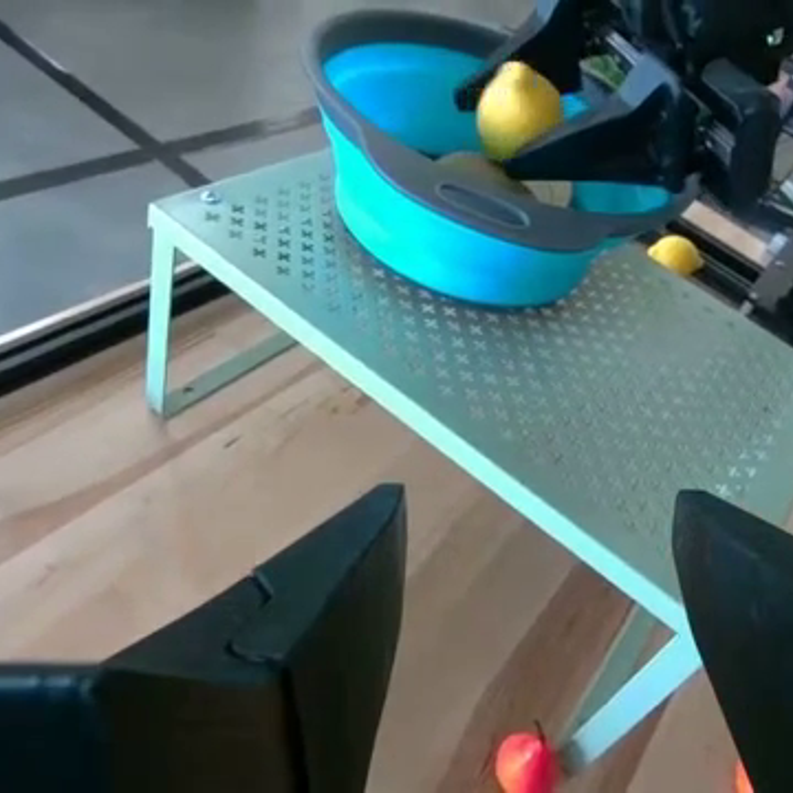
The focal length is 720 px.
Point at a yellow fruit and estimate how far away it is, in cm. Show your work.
Position in the image: (518, 106)
Opposite edges: (478, 130), (549, 81)
Size in pixels = √((549 - 478)² + (130 - 81)²) = 86 px
Physical size ≈ 4.1 cm
Depth = focal length · physical size / size in pixels = 720 · 4.1 / 86 = 34.3 cm
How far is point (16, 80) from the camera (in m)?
2.16
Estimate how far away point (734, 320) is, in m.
0.43
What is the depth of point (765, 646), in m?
0.08
